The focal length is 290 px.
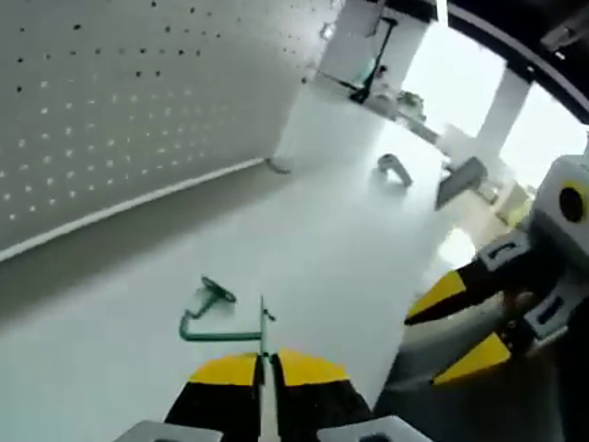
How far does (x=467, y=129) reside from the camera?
4364mm

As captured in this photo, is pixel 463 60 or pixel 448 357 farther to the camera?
pixel 463 60

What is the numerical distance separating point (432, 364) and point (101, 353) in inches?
13.35

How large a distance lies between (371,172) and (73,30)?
0.741 m

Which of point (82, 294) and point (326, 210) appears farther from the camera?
point (326, 210)

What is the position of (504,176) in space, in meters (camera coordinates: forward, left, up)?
(4.218, -3.876, 0.774)

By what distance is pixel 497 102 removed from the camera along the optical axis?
3.897 m

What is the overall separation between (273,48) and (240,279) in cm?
34.4

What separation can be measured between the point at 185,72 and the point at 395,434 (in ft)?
1.183

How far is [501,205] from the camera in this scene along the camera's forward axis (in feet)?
13.865

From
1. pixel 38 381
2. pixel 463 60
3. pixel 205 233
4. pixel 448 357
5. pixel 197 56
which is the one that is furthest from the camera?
pixel 463 60

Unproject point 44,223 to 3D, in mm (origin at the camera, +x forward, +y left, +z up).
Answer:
(229, 273, -3)

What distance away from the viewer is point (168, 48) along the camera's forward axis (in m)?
0.249

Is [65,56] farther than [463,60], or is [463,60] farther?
[463,60]

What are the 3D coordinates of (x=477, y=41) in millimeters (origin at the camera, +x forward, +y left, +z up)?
(3651, -3401, 3149)

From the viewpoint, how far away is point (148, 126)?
0.966 feet

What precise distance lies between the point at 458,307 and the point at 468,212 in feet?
13.781

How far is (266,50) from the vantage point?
0.382 metres

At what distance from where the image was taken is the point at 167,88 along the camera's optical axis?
28.4 centimetres

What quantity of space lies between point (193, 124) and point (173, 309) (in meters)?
0.243

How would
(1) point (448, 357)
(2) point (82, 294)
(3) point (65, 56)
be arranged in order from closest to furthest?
(3) point (65, 56), (2) point (82, 294), (1) point (448, 357)

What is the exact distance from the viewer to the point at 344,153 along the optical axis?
2.693 feet

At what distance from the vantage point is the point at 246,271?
0.335m
